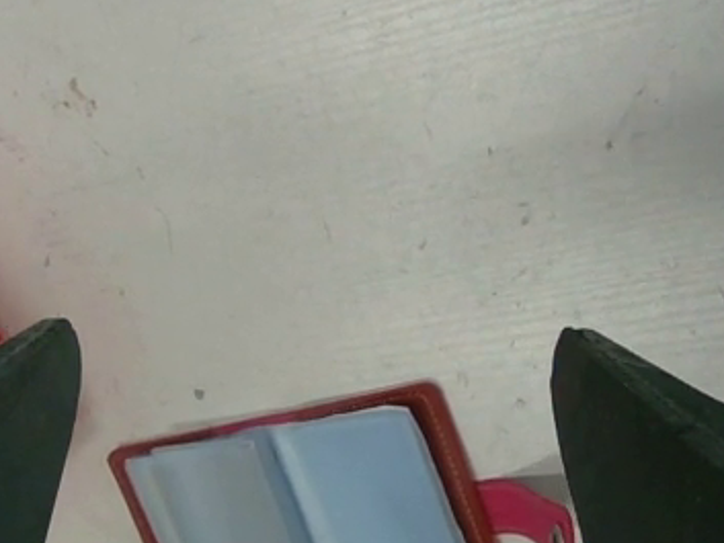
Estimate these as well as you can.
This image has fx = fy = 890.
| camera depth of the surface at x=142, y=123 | 33.5 centimetres |
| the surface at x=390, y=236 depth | 31.2 centimetres |
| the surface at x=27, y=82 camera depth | 34.9 centimetres |
